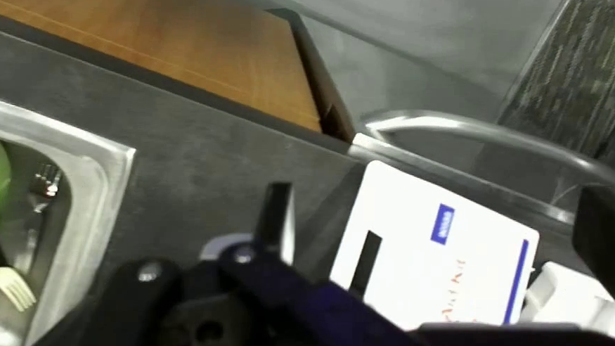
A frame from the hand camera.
distance the lid at (489, 232) to the surface at (588, 35):
45.7 inches
the lid at (489, 232) depth (from camera):
19.6 inches
further back: the surface at (215, 266) or the surface at (101, 22):
The surface at (101, 22)
farther-by the surface at (267, 141) vs the surface at (152, 294):
14.7 inches
the surface at (540, 11) depth estimate:
52.3 inches
camera range to the surface at (364, 17):
50.4 inches
